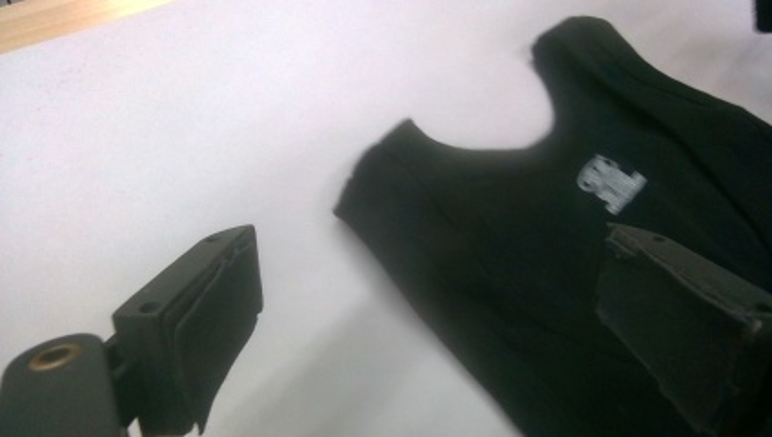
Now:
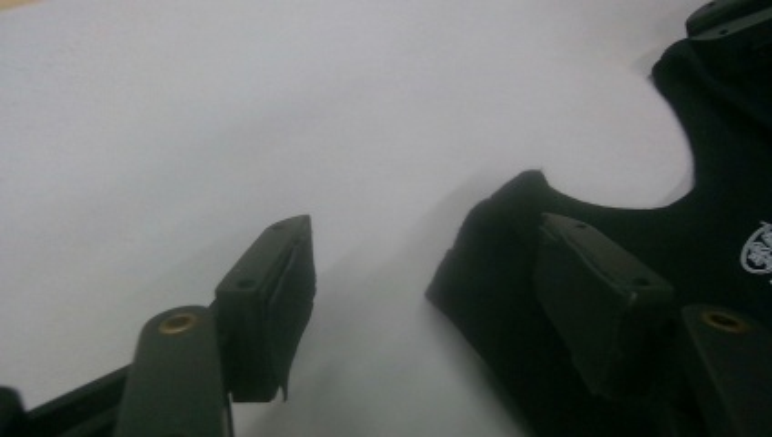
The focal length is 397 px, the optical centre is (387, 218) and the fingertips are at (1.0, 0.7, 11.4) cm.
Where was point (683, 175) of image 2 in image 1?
[544, 127]
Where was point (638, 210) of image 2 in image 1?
[502, 151]
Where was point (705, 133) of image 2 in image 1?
[567, 99]
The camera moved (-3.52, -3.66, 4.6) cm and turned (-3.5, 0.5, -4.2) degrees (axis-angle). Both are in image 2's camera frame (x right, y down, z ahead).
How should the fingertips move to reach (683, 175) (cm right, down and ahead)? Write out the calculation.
Same point in image 1: (544, 127)
Lens distortion: small
With the camera's turn undone = (544, 127) rotated by (3.5, -0.5, 4.2) degrees = (550, 113)
Shift in x = 550 - 683 = -133 px
Pixels from centre = 550 - 387 = 163 px
Depth = (focal length * move right - pixels from centre * move ahead) / shift = (397 * (-3.52) - 163 * 4.6) / (-133) = (-1397.44 - 749.8) / (-133) = -2147.24 / (-133) = 16.1 cm
Right of the camera ~ 12.2 cm
Down from the camera ~ -1.8 cm
From the fingertips = (right, down, depth) - fingertips = (12.2, -1.8, 16.1) - (1.0, 0.7, 11.4) = (11.2, -2.5, 4.7) cm
Between the fingers? no
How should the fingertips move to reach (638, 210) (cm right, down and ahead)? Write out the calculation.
Same point in image 1: (502, 151)
Lens distortion: small
With the camera's turn undone = (502, 151) rotated by (3.5, -0.5, 4.2) degrees = (505, 135)
Shift in x = 505 - 638 = -133 px
Pixels from centre = 505 - 387 = 118 px
Depth = (focal length * move right - pixels from centre * move ahead) / shift = (397 * (-3.52) - 118 * 4.6) / (-133) = (-1397.44 - 542.8) / (-133) = -1940.24 / (-133) = 14.6 cm
Right of the camera = (x - centre x) * depth / focal length = (638 - 387) * 14.6 / 397 = 9.2 cm
Down from the camera = (y - centre y) * depth / focal length = (210 - 218) * 14.6 / 397 = -0.3 cm
From the fingertips = (right, down, depth) - fingertips = (9.2, -0.3, 14.6) - (1.0, 0.7, 11.4) = (8.2, -1.0, 3.2) cm
Between the fingers? no
